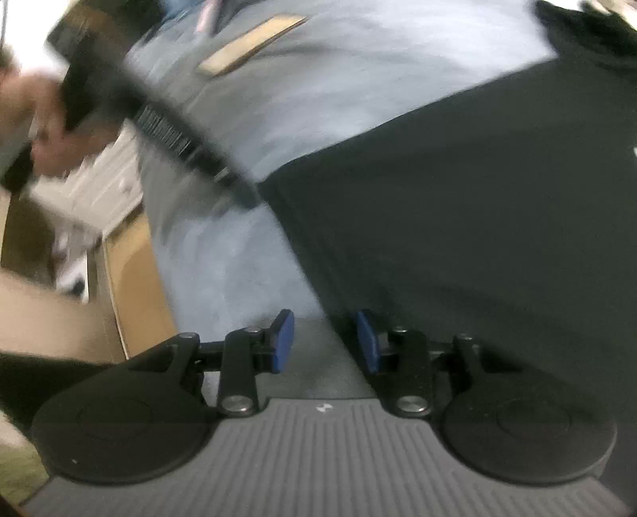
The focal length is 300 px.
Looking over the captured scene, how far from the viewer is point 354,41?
0.232m

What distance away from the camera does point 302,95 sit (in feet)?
0.701

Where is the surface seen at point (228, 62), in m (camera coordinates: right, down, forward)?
(-0.112, -0.235, 0.278)

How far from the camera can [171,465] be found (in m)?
0.039

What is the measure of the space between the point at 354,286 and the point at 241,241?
7.7 cm

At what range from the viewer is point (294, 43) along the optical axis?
0.256m

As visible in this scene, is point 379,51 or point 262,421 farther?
point 379,51

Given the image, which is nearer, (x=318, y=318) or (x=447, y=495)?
(x=447, y=495)

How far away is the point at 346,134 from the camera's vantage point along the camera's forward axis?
0.614 feet

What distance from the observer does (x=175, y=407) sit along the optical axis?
0.178 feet

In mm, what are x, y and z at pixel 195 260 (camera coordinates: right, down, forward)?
(-85, -1, 182)

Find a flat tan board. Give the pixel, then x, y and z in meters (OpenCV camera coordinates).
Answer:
[251,44], at (-0.090, -0.268, 0.285)

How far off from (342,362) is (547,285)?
0.117 m

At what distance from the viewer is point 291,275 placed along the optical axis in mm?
163

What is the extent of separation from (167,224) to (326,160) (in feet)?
0.416

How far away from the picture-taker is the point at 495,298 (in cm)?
12.5

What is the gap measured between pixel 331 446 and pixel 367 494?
13mm

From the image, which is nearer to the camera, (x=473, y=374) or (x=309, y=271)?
(x=473, y=374)
